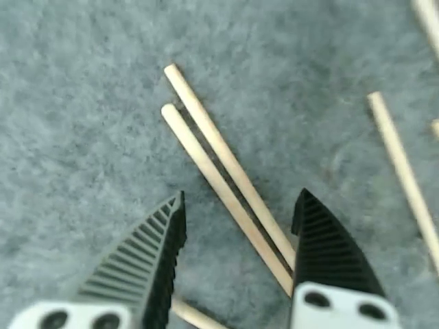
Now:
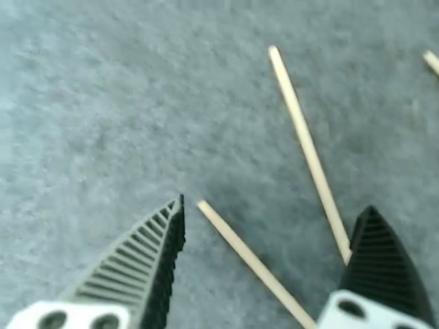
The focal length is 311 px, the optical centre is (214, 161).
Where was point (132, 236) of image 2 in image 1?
on the gripper
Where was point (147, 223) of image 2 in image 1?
on the gripper
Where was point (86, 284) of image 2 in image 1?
on the gripper
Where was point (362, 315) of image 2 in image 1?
on the gripper
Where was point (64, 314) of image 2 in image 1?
on the gripper
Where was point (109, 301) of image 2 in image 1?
on the gripper
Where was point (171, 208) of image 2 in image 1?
on the gripper
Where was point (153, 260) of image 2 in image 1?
on the gripper
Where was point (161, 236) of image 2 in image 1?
on the gripper
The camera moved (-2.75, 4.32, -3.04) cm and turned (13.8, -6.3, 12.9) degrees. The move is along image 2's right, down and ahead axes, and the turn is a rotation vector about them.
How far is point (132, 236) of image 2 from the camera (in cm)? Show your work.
Same point in image 1: it moves with the camera, so can't triangulate
Estimated depth: about 10.1 cm
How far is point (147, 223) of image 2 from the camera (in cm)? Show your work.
Same point in image 1: it moves with the camera, so can't triangulate
Estimated depth: about 10.8 cm
